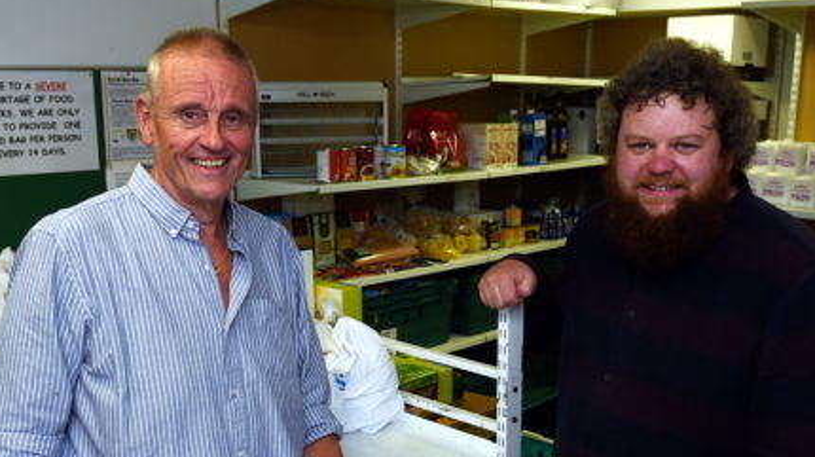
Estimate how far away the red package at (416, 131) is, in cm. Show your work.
Endpoints: (418, 108), (417, 155)
Real size ≈ 22.7 cm
Apparent size = sqrt((418 - 417)^2 + (155 - 108)^2) = 47 px
Focal length ≈ 790 px
Distance from the camera = focal length * real size / apparent size = 790 * 22.7 / 47 = 381.6 cm
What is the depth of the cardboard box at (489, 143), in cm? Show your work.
Endpoints: (463, 145), (518, 145)
Real size ≈ 27.3 cm
Apparent size = 518 - 463 = 55 px
Distance from the camera = focal length * real size / apparent size = 790 * 27.3 / 55 = 392.1 cm
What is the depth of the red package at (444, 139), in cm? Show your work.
Endpoints: (440, 110), (452, 169)
Real size ≈ 28.9 cm
Apparent size = sqrt((452 - 440)^2 + (169 - 110)^2) = 60 px
Distance from the camera = focal length * real size / apparent size = 790 * 28.9 / 60 = 380.5 cm
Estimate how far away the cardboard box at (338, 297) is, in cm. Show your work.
Endpoints: (315, 293), (362, 303)
Real size ≈ 14.9 cm
Apparent size = sqrt((362 - 315)^2 + (303 - 293)^2) = 48 px
Distance from the camera = focal length * real size / apparent size = 790 * 14.9 / 48 = 245.2 cm
